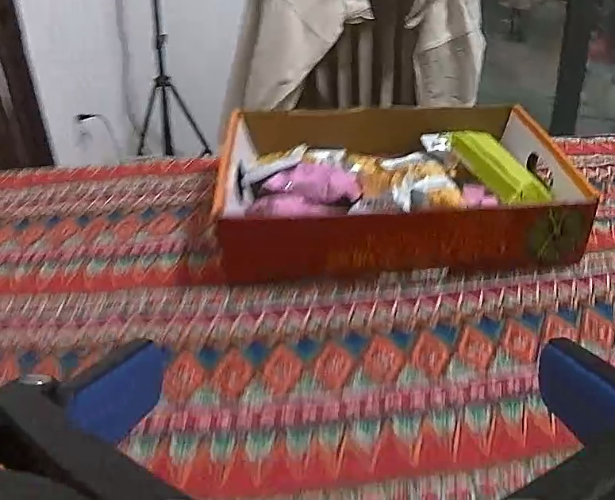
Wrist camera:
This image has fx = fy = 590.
Find the depth of the spot at [70, 297]. A rough figure will do.

487 millimetres from the camera.

nearer the camera? the spot at [528, 312] or the spot at [382, 124]

Looks like the spot at [528, 312].

Quick one: depth of the spot at [353, 308]? A rough figure will do.

It's 473 millimetres away.

Between the spot at [70, 297] and the spot at [353, 308], what's the distance? A rough figure will do.

243 millimetres

Of the spot at [100, 83] and the spot at [583, 272], which sits deeper in the scene?

That would be the spot at [100, 83].

